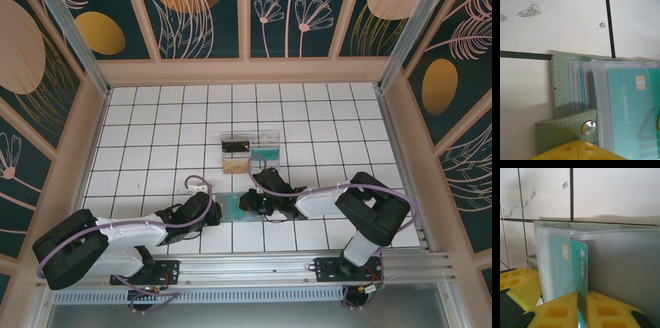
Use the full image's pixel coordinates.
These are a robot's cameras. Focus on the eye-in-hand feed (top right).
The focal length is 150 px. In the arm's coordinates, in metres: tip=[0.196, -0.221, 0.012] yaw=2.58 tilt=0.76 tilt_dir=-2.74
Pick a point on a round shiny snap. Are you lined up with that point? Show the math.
Round shiny snap: pixel (588, 127)
Where the gripper would land if it went straight down: (573, 146)
Error right in the picture: about 0.003 m
Error up in the picture: about 0.014 m
Picture right, in the arm's axes = (cos(yaw), sin(yaw)) = (cos(2.58), sin(2.58)) = (-0.846, 0.533)
Picture up, in the arm's axes = (-sin(yaw), cos(yaw)) = (-0.533, -0.846)
Move = error right * picture right + error up * picture up = 0.003 * (-0.846, 0.533) + 0.014 * (-0.533, -0.846) = (-0.010, -0.010) m
Goal = tip + move = (0.196, -0.221) + (-0.010, -0.010) = (0.186, -0.231) m
Distance to move = sqrt((-0.010)^2 + (-0.010)^2) = 0.014 m
Lined up (within 0.02 m)? 0.014 < 0.02, so yes
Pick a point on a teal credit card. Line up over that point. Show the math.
Teal credit card: pixel (634, 111)
Where the gripper would land if it went straight down: (573, 146)
Error right in the picture: about 0.041 m
Error up in the picture: about 0.022 m
Picture right, in the arm's axes = (cos(yaw), sin(yaw)) = (cos(2.58), sin(2.58)) = (-0.846, 0.533)
Picture up, in the arm's axes = (-sin(yaw), cos(yaw)) = (-0.533, -0.846)
Move = error right * picture right + error up * picture up = 0.041 * (-0.846, 0.533) + 0.022 * (-0.533, -0.846) = (-0.046, 0.003) m
Goal = tip + move = (0.196, -0.221) + (-0.046, 0.003) = (0.150, -0.218) m
Distance to move = sqrt((-0.046)^2 + 0.003^2) = 0.046 m
Lined up already (within 0.02 m)? 0.046 >= 0.02, so no
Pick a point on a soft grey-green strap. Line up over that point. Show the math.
Soft grey-green strap: pixel (565, 126)
Where the gripper would land if it went straight down: (573, 146)
Error right in the picture: about -0.011 m
Error up in the picture: about 0.014 m
Picture right, in the arm's axes = (cos(yaw), sin(yaw)) = (cos(2.58), sin(2.58)) = (-0.846, 0.533)
Picture up, in the arm's axes = (-sin(yaw), cos(yaw)) = (-0.533, -0.846)
Move = error right * picture right + error up * picture up = -0.011 * (-0.846, 0.533) + 0.014 * (-0.533, -0.846) = (0.002, -0.018) m
Goal = tip + move = (0.196, -0.221) + (0.002, -0.018) = (0.198, -0.239) m
Distance to move = sqrt(0.002^2 + (-0.018)^2) = 0.018 m
Lined up already (within 0.02 m)? 0.018 < 0.02, so yes
